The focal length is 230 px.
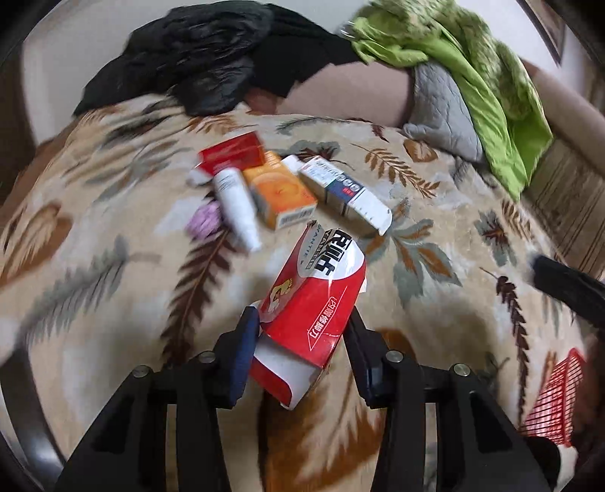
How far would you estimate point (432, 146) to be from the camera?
1.676ft

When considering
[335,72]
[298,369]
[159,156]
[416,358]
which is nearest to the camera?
[298,369]

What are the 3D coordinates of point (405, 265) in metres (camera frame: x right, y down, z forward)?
(0.110, 0.014, 0.227)

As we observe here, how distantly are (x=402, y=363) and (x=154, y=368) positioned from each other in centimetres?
15.4

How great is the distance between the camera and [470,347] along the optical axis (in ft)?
0.562

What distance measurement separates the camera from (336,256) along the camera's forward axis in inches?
4.15

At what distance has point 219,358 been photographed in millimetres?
76

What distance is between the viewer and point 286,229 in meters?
0.231

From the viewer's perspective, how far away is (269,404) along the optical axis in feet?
0.416

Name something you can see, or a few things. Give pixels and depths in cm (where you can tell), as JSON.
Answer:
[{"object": "red mesh basket", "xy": [552, 401]}, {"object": "slim red box", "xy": [232, 153], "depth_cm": 22.5}, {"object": "red carton", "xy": [314, 314], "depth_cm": 9.4}]

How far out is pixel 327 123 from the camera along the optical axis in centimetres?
44.8

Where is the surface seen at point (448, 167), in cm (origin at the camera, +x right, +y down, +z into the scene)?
(35.4, -20.5, 45.3)

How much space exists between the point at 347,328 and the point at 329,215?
0.560ft

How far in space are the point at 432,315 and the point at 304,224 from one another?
15.8 cm

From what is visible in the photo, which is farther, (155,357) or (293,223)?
(293,223)

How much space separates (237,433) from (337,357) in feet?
0.296

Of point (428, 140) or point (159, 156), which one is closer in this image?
point (159, 156)

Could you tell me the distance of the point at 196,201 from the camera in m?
0.226
